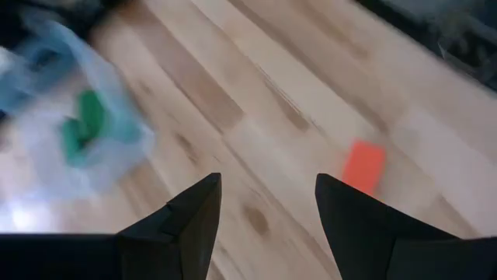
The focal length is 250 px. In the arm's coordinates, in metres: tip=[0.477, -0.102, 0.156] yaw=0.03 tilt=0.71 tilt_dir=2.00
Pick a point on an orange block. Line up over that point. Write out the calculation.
Orange block: pixel (363, 171)
Going straight down, the gripper lands at: (311, 205)
Gap right in the image ≈ 0.049 m
Gap up in the image ≈ 0.026 m
Image right, in the arm's axes = (cos(yaw), sin(yaw)) = (cos(0.03), sin(0.03)) = (1.000, 0.030)
Image up, in the arm's axes = (-sin(yaw), cos(yaw)) = (-0.030, 1.000)
Move = gap right × image right + gap up × image up = 0.049 × (1.000, 0.030) + 0.026 × (-0.030, 1.000) = (0.048, 0.027) m
New position = tip + move = (0.477, -0.102) + (0.048, 0.027) = (0.525, -0.075) m
Length of the move = √(0.048² + 0.027²) = 0.055 m
Lined up before moving (within 0.02 m)? 0.055 ≥ 0.02, so no
